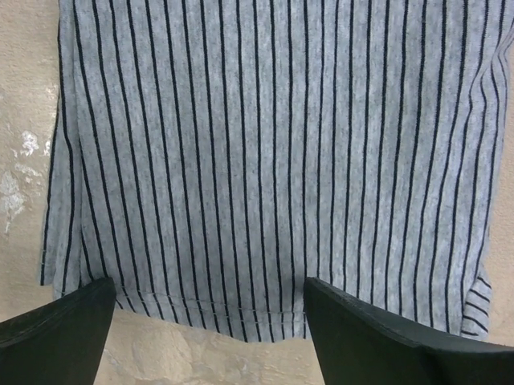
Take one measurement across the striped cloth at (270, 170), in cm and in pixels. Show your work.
True span ≈ 18.9 cm
Edges: (50, 170), (497, 170)
Span in the image = 497 - 50 = 447 px
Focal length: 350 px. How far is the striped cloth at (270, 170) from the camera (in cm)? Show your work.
Distance from the camera = focal length · true span / span in the image = 350 · 18.9 / 447 = 14.8 cm
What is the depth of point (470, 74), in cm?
13.5
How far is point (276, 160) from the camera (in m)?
0.141
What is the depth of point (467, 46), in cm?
13.1
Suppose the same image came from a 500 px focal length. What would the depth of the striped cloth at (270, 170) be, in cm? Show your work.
Distance from the camera = focal length · true span / span in the image = 500 · 18.9 / 447 = 21.1 cm
